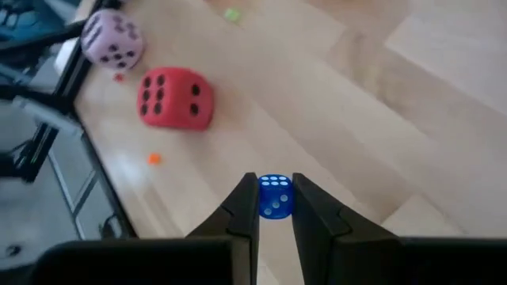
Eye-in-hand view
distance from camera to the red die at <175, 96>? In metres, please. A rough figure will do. 0.33 m
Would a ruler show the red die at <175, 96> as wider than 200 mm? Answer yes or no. no
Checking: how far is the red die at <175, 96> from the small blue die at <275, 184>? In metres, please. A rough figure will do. 0.27 m
